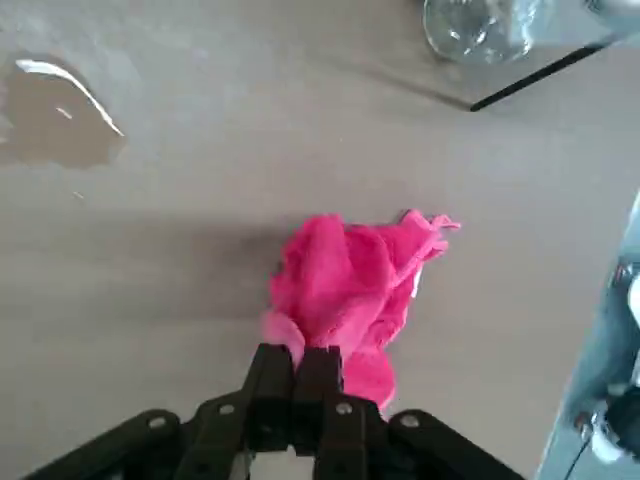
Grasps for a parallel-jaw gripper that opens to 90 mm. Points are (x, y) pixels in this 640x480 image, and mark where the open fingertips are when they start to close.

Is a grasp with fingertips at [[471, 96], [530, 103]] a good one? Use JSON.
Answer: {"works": false, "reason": "misses"}

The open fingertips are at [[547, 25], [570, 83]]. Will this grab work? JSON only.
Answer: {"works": true}

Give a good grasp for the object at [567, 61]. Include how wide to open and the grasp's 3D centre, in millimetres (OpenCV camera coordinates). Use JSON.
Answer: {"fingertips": [[527, 46], [551, 86]], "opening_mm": 32, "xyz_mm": [138, -113, 244]}

